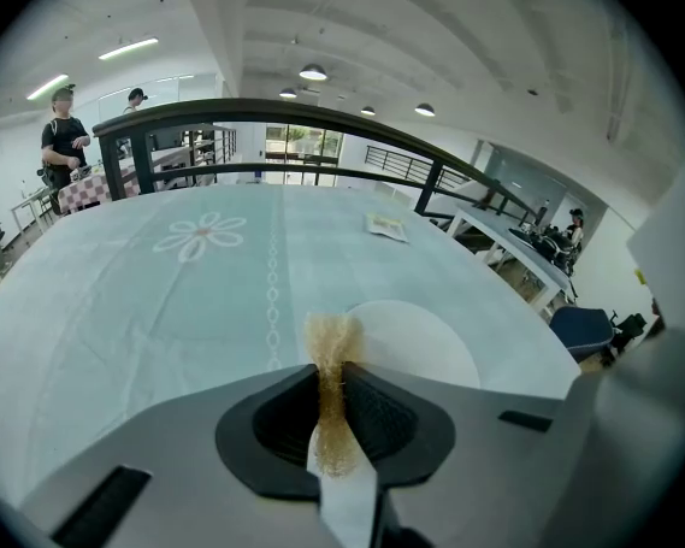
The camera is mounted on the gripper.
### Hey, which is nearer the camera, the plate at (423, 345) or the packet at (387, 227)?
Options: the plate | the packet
the plate

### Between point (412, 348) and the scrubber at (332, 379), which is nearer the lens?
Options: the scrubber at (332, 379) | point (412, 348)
the scrubber at (332, 379)

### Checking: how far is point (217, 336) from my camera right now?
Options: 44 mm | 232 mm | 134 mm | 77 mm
134 mm

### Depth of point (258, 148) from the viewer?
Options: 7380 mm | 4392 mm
4392 mm

